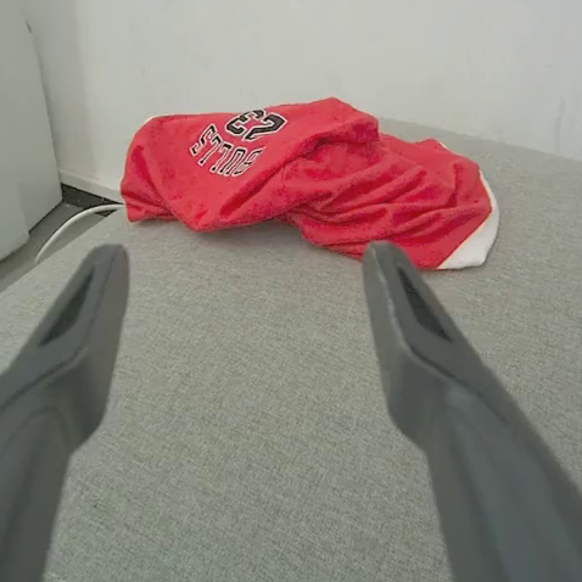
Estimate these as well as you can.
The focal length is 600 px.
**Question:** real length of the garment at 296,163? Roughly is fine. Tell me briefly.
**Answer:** About 26 cm.

